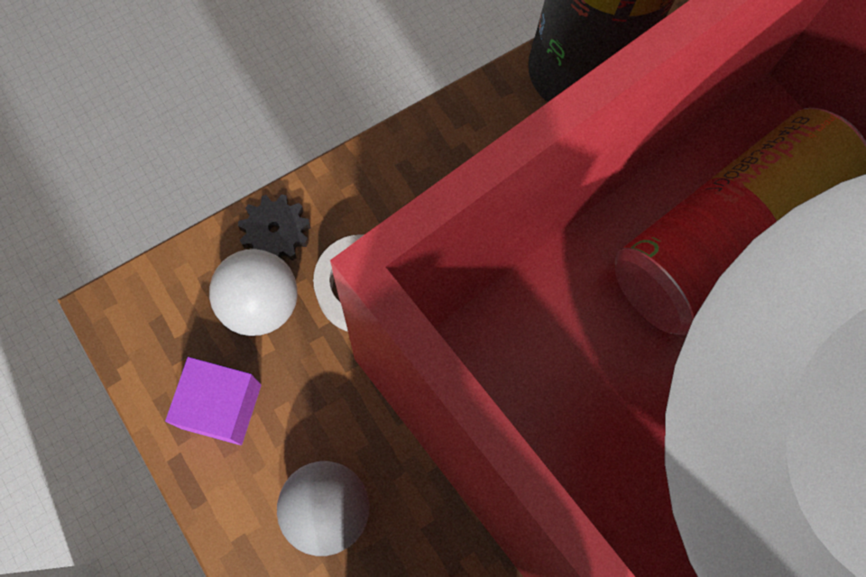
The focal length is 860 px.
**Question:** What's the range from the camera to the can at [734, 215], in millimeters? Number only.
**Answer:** 411

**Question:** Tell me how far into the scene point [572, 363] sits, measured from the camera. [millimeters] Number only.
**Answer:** 442

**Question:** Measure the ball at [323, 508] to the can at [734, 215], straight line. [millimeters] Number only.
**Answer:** 236

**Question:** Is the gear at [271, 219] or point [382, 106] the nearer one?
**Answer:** gear at [271, 219]

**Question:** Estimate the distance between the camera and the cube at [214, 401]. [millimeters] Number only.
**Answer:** 401

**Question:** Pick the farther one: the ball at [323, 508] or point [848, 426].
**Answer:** ball at [323, 508]

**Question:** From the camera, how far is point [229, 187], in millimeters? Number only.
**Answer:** 1450

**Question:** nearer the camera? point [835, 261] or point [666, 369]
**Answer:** point [835, 261]

